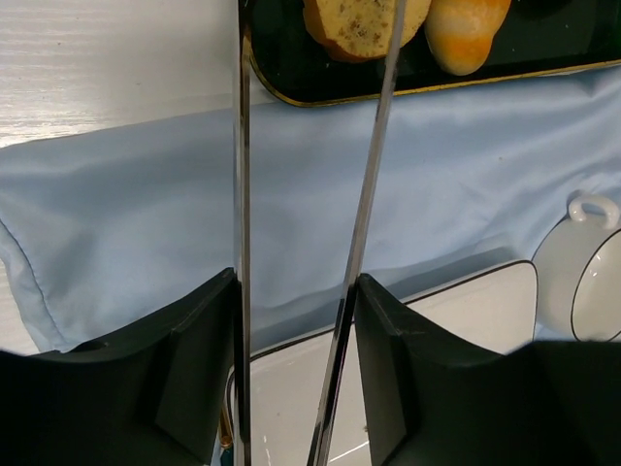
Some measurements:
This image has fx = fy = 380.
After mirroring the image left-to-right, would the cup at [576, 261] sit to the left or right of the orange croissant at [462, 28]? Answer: Left
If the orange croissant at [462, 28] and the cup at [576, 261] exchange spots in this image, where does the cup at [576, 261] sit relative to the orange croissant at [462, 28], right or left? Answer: Left
